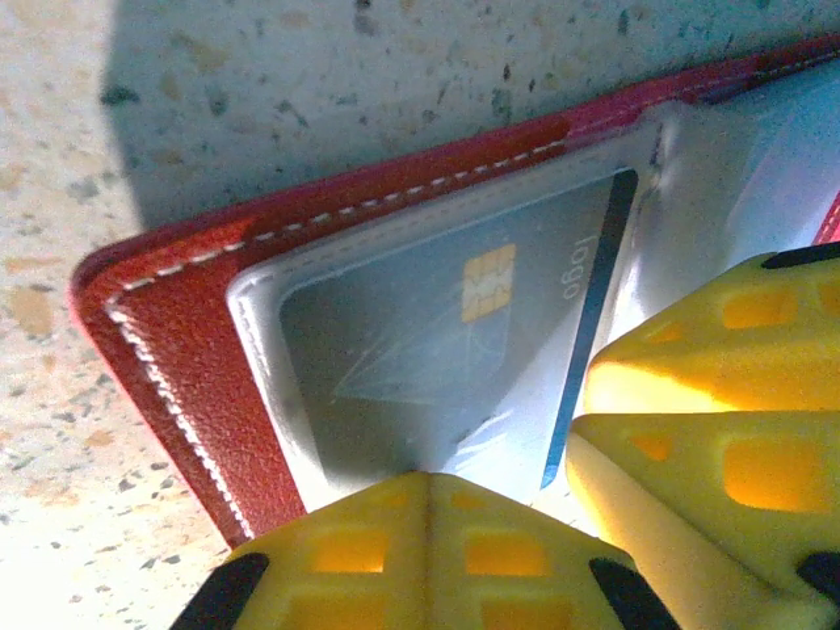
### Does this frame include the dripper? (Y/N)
N.

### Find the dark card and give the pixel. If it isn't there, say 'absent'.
<420, 341>

